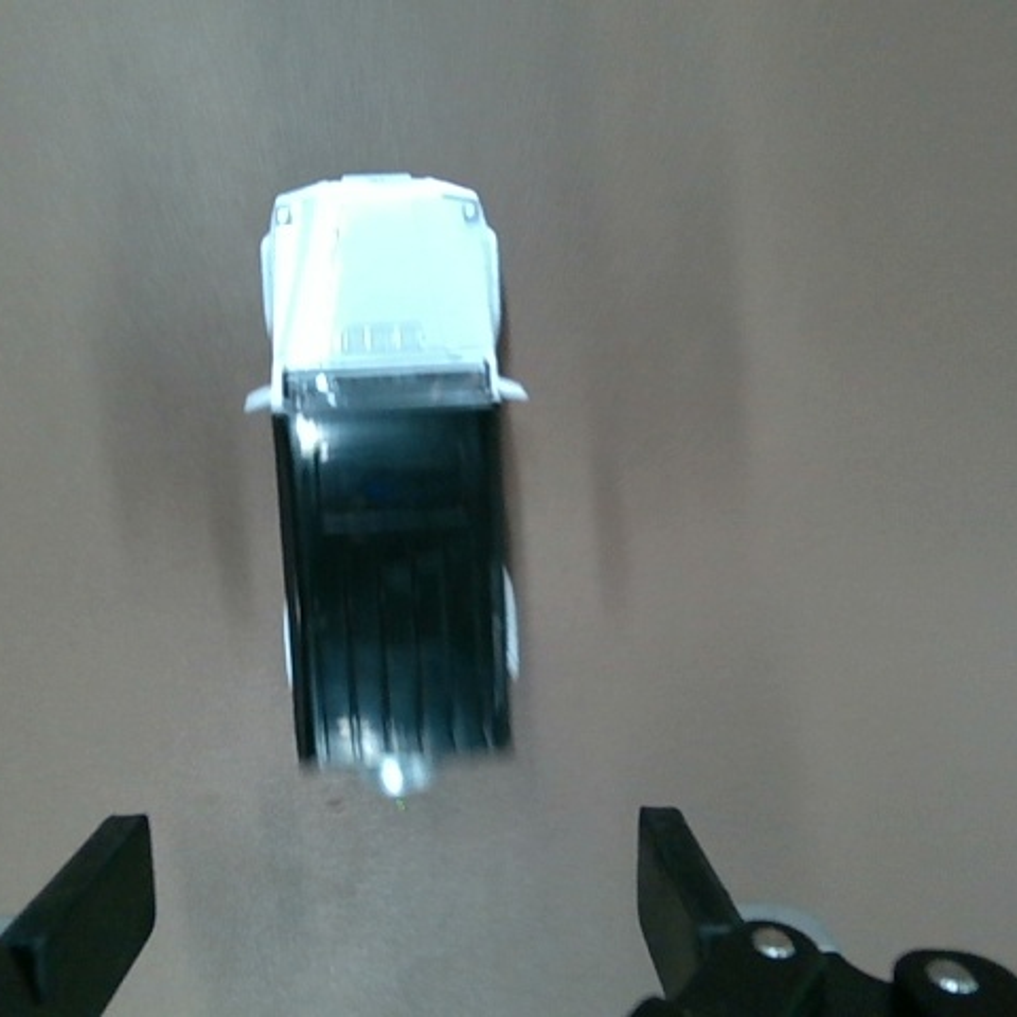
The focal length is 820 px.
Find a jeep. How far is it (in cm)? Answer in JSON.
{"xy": [393, 560], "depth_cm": 16.6}
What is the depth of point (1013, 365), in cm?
20.7
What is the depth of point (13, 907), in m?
0.210
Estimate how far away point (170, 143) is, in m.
0.190
